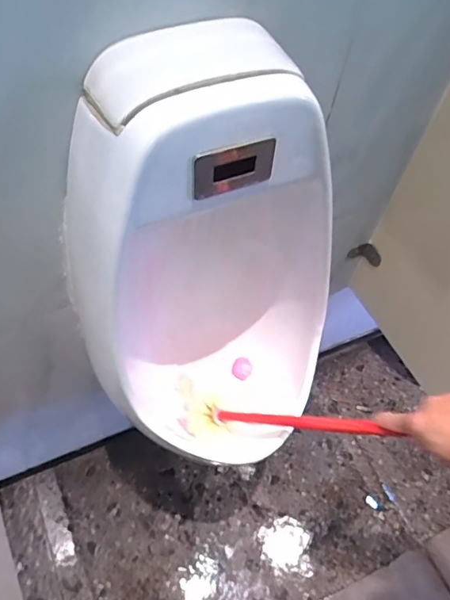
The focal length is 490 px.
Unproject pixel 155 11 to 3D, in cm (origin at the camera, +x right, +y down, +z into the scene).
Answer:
(-8.1, -33.7, 57.0)

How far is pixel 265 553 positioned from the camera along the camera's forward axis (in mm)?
1096

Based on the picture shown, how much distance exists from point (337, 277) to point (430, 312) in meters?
0.233

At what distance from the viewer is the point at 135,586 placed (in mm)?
1044

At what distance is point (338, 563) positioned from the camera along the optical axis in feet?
3.583

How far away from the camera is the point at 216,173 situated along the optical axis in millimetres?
432

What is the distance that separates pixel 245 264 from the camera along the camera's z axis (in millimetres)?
641

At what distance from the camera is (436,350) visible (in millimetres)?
897

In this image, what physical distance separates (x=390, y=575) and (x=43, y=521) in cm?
78.6

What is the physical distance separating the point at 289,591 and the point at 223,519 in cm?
20.3

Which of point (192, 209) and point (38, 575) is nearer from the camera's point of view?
point (192, 209)

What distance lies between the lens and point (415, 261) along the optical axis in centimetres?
82.8

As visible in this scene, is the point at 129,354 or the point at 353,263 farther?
the point at 353,263

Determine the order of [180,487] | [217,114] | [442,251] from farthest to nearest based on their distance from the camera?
[180,487], [442,251], [217,114]

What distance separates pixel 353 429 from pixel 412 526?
0.751 m

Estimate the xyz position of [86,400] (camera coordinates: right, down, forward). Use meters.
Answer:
(-0.279, 0.203, 0.974)

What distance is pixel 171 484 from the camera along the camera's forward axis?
1.182m

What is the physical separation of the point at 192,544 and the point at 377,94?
0.980 metres

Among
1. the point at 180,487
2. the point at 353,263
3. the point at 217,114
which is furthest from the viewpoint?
the point at 180,487

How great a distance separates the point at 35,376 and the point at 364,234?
0.637 m

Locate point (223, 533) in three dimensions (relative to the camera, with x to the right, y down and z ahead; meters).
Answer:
(-0.005, 0.537, 1.116)

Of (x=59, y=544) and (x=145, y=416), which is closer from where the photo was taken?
(x=145, y=416)

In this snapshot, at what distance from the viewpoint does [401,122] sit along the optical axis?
71.3 cm
